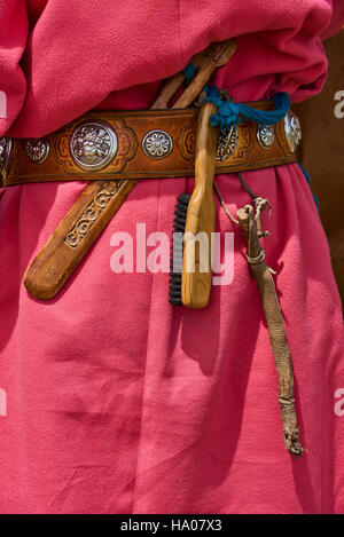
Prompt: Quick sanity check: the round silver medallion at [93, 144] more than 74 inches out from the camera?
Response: No

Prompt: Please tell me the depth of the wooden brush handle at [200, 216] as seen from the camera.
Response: About 36.5 inches

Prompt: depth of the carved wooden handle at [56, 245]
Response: About 37.5 inches

